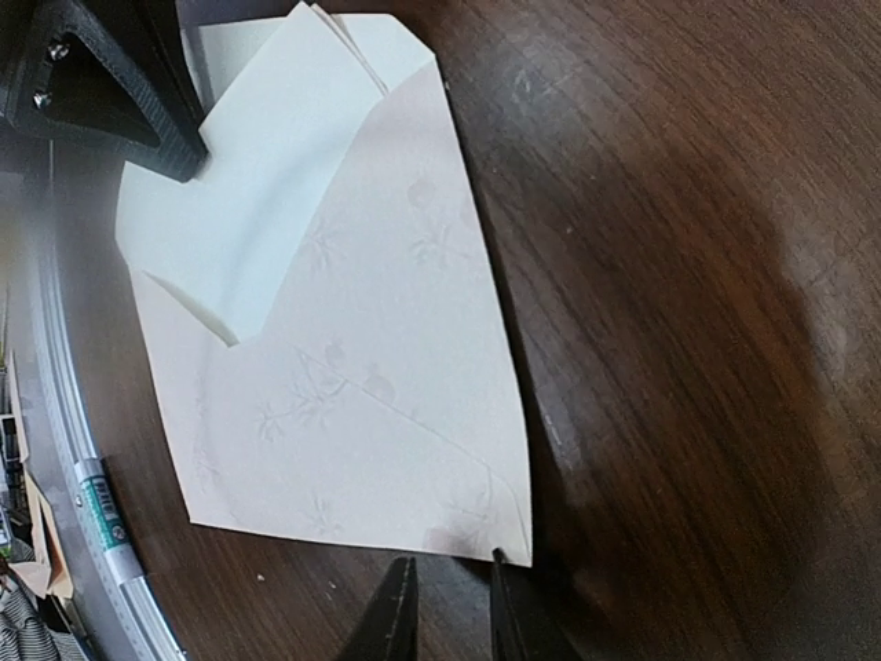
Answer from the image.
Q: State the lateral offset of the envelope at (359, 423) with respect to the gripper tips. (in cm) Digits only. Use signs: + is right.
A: -2.3
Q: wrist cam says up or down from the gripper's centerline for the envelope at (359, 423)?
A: up
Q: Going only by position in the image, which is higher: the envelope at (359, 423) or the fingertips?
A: The envelope at (359, 423).
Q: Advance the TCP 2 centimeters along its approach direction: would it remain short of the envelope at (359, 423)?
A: Yes.
